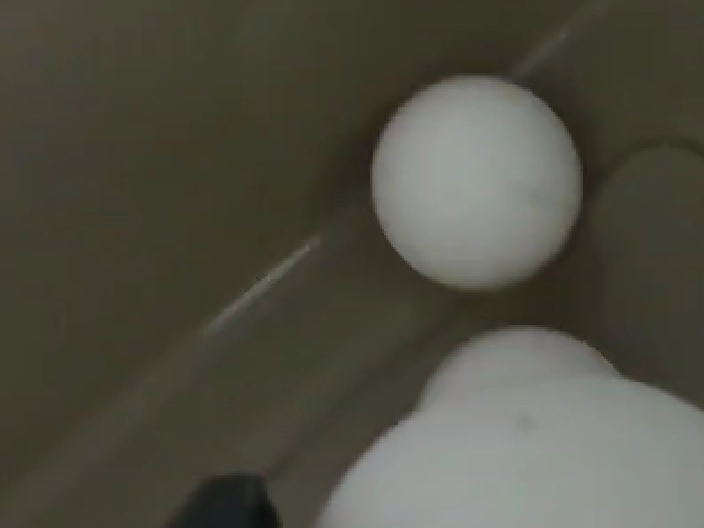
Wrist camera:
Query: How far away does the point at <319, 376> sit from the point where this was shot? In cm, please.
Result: 32.1 cm.
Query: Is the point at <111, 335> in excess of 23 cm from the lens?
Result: Yes.
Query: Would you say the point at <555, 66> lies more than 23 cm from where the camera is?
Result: Yes.
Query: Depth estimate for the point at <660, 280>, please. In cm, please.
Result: 31.5 cm.
